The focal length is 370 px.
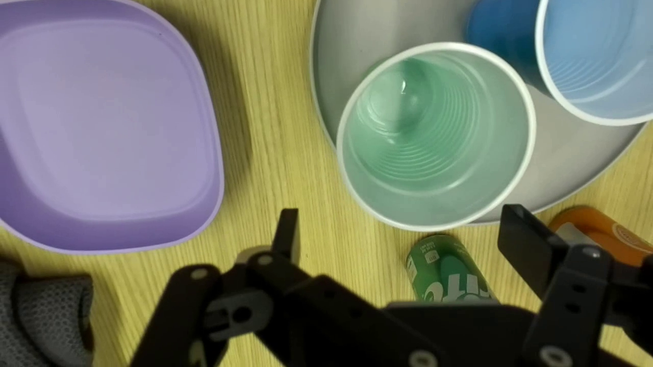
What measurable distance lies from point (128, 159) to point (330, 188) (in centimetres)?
16.1

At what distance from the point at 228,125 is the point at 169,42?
0.070 m

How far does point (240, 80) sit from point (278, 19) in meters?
0.051

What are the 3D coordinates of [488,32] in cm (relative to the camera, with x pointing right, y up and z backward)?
(9.7, 9.2, -22.8)

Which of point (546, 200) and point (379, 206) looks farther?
point (546, 200)

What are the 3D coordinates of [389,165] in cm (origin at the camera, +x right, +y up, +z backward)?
(4.3, 1.3, -26.3)

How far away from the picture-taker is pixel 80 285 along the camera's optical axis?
0.318 metres

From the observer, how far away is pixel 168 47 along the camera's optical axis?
264 mm

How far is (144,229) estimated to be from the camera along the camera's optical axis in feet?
1.001

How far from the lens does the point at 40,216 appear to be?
297 millimetres

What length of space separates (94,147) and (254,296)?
9.77 inches

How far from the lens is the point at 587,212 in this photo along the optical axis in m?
0.316

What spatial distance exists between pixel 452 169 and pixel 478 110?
0.125 ft

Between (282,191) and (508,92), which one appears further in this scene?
(282,191)

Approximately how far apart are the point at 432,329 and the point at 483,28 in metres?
0.212

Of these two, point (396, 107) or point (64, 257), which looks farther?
point (64, 257)

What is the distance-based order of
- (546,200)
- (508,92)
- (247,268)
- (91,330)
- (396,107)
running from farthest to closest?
(91,330)
(546,200)
(396,107)
(508,92)
(247,268)

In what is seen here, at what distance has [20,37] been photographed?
25.9 cm

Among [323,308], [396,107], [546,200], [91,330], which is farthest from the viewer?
[91,330]

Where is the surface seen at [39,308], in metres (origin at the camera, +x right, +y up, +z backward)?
(-0.234, -0.101, -0.303)

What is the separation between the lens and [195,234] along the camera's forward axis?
291mm

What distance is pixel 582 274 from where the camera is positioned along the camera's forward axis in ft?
0.335

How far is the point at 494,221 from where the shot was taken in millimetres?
320
